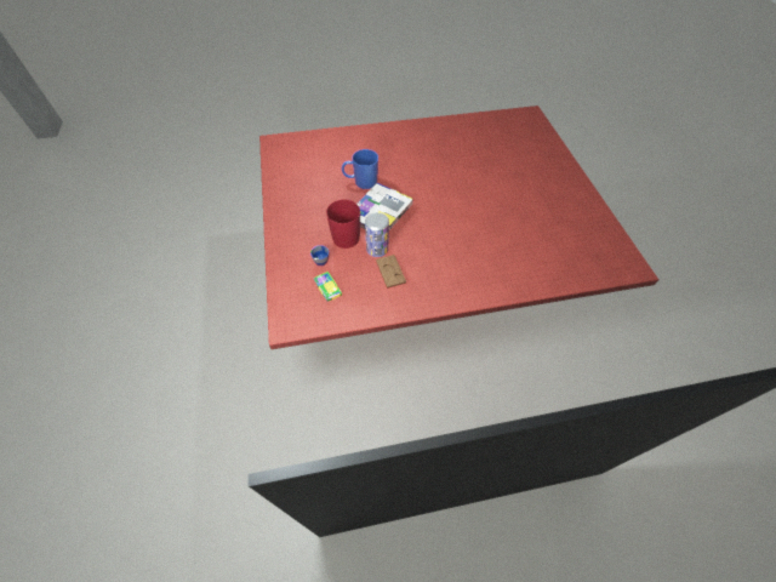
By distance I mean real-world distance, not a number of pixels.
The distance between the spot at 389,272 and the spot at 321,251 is 20.5 cm.
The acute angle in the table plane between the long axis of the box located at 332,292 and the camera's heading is 31 degrees.
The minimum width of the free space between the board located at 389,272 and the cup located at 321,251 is 13.3 cm.
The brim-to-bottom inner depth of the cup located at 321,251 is 3.6 cm.
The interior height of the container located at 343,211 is 11.0 cm.
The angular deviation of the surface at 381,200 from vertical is 90 degrees.
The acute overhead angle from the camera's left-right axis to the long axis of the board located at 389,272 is 71 degrees.
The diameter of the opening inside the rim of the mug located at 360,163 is 8.0 cm.
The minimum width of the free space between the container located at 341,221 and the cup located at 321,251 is 4.2 cm.
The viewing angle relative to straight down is 35 degrees.
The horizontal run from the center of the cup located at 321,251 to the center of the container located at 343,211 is 11.2 cm.
